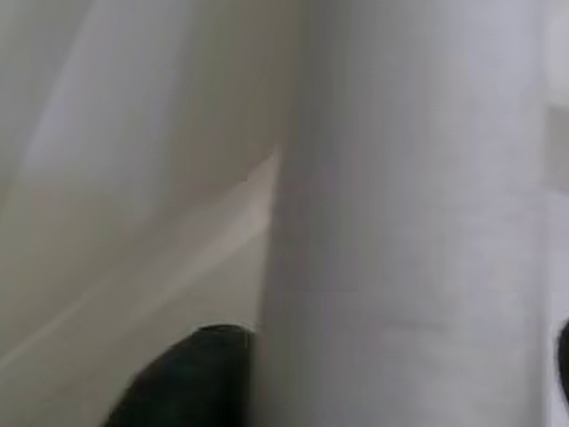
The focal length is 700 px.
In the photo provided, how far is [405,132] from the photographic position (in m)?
0.087

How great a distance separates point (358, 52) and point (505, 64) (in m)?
0.020

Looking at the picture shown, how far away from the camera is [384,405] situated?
75 millimetres

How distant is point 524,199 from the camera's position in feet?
0.286

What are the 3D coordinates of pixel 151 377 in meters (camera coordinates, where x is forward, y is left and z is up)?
(0.085, 0.016, -0.020)

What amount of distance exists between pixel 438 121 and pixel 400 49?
0.012 meters

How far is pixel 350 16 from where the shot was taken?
0.314 feet

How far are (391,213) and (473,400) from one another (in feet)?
0.078

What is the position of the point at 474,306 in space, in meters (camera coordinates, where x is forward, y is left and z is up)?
(0.079, -0.022, -0.011)

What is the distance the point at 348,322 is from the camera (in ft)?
0.260

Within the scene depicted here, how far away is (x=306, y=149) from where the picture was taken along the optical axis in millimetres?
92

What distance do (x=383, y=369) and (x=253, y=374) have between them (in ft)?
0.051

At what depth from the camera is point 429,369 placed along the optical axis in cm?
7.6

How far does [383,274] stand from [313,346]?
1.2 centimetres

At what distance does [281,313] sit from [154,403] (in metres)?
0.018

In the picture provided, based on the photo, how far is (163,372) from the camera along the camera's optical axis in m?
0.084

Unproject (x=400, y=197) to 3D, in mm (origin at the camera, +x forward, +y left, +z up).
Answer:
(84, -14, 2)

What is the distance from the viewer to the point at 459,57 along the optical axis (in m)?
0.091
